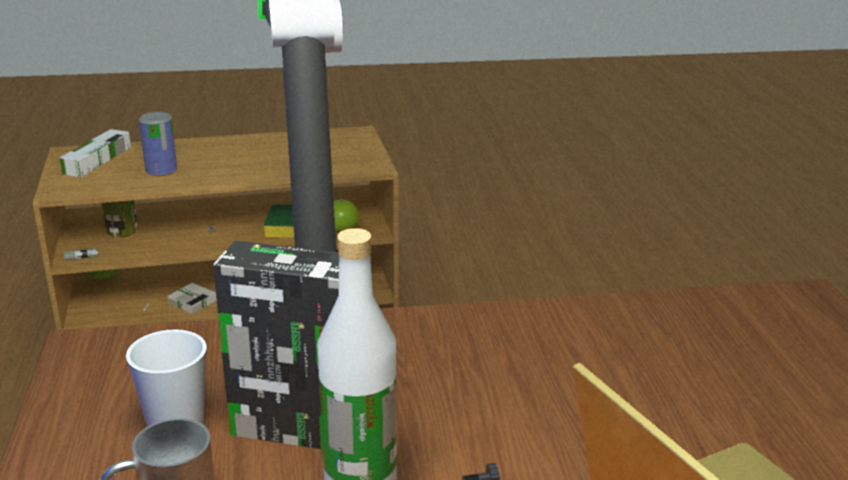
Q1. Camera distance of the cup at (169, 385)? Measure in cm. Just the number.
A1. 103.4

Q2. distance camera the bottle at (357, 374)
Measure in cm. Just the number.
A2. 91.5

Q3. From this vantage point, how far off is the box at (274, 338)? Measure in cm. Just the number.
A3. 103.3

